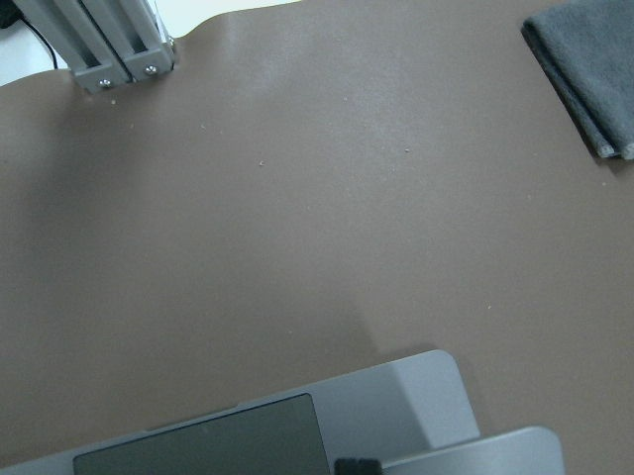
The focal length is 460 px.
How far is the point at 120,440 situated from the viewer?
0.255 m

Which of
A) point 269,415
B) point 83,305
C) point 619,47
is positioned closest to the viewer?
point 269,415

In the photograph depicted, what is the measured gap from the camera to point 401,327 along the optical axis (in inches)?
10.86

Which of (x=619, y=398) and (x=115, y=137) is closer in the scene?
(x=619, y=398)

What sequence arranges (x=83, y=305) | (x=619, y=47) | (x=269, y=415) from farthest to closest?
(x=619, y=47) → (x=83, y=305) → (x=269, y=415)

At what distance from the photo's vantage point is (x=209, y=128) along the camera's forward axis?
0.321 metres

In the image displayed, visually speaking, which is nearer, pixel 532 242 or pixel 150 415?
pixel 150 415

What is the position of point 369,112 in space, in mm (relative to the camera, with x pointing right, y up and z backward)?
(36, 87, -320)

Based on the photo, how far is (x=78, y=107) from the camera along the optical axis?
33.0 centimetres

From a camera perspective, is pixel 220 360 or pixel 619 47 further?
pixel 619 47

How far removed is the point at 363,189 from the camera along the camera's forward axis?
0.995 ft

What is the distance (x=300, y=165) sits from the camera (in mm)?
310

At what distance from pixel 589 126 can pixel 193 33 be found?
28.7 centimetres

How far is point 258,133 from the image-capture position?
1.045 feet

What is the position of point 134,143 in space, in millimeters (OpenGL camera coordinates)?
(-128, 64, -320)

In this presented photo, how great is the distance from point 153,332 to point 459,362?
18.5cm

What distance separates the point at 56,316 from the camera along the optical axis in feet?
0.940

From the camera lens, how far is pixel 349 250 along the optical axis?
29.1 centimetres

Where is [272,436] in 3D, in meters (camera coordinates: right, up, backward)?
(-0.025, -0.111, -0.253)

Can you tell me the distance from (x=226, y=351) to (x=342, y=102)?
185mm

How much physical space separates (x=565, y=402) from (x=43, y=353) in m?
0.310

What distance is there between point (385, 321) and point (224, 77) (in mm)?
207

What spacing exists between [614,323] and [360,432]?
165 millimetres
